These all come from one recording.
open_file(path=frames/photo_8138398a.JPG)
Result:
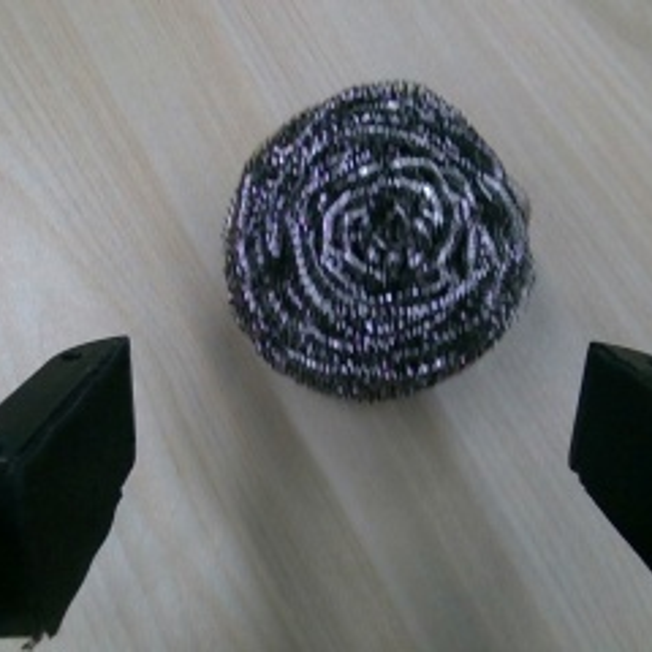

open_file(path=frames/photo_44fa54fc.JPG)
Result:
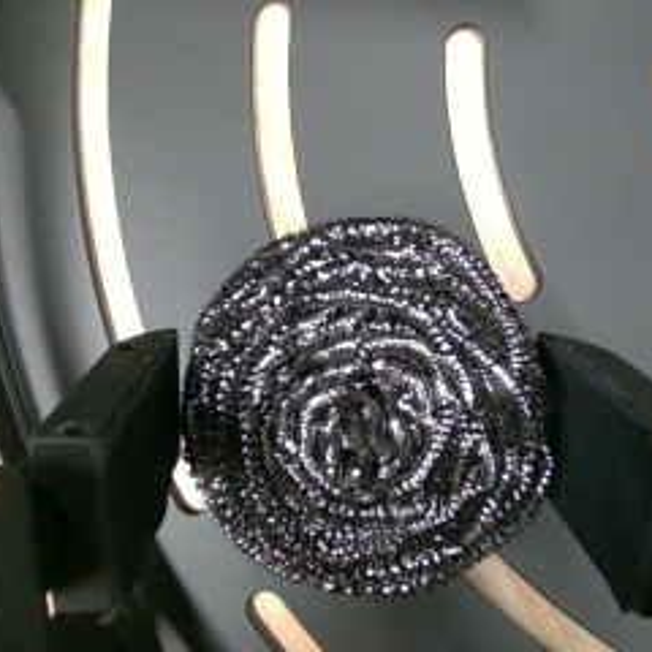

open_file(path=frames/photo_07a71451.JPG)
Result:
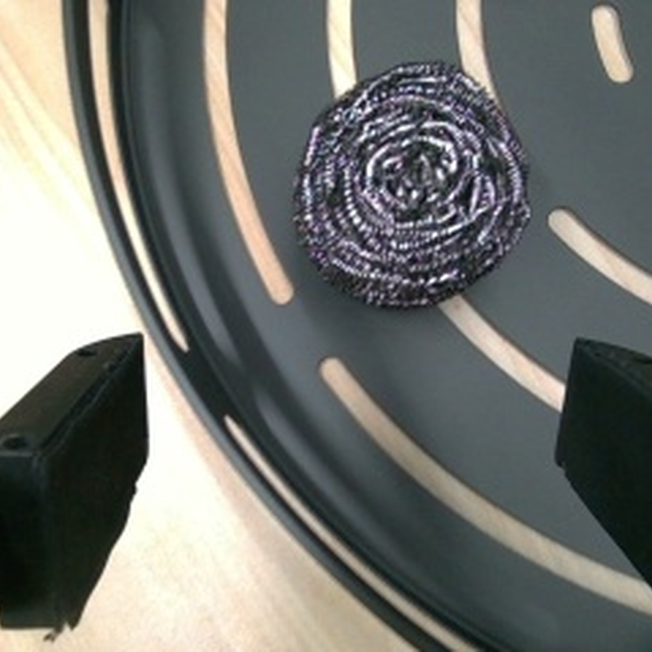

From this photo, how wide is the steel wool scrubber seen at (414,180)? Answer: Approx. 5.7 centimetres.
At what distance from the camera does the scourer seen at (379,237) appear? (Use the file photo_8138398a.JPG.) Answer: Approx. 10.3 centimetres.
